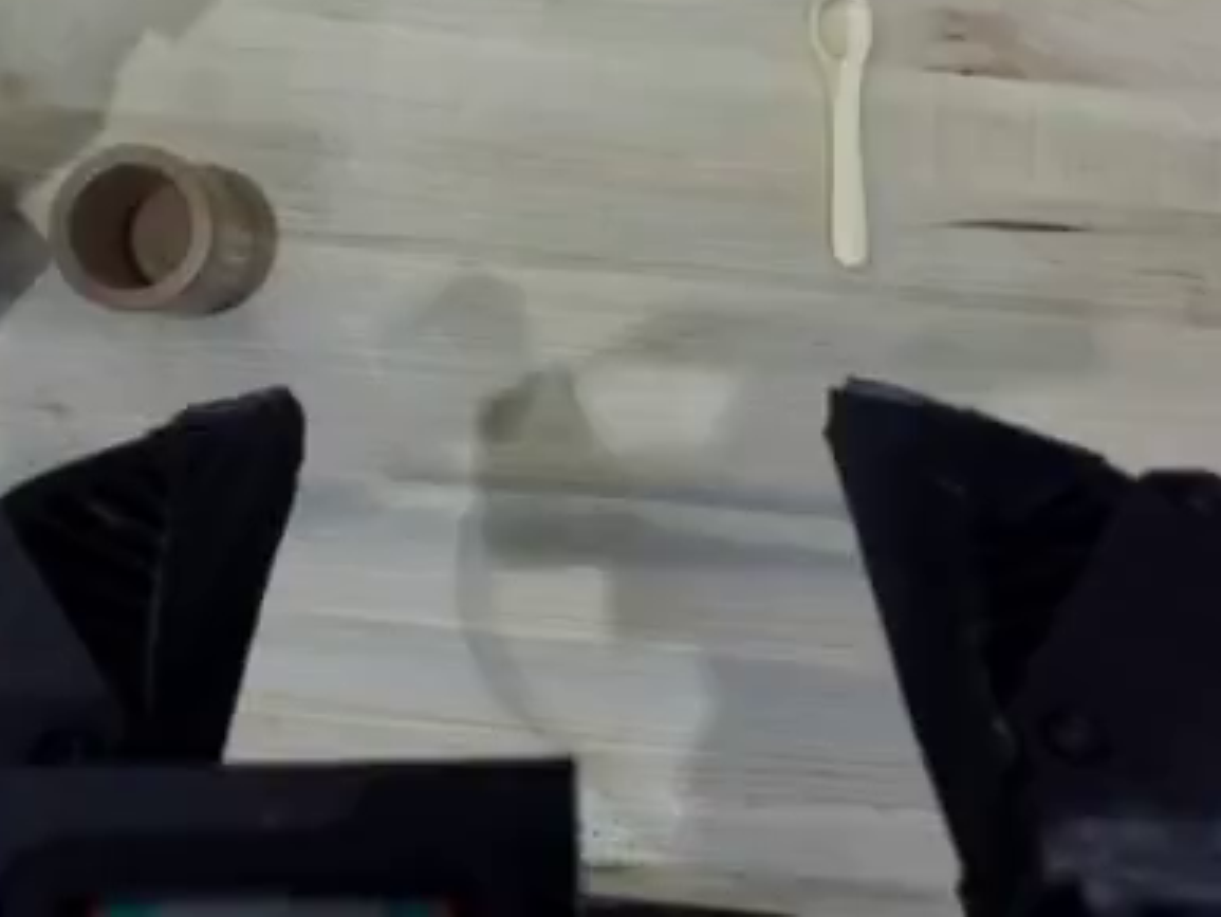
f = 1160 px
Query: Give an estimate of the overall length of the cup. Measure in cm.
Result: 8.4
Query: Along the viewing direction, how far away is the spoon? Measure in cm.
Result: 46.1
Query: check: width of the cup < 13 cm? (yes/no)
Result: yes
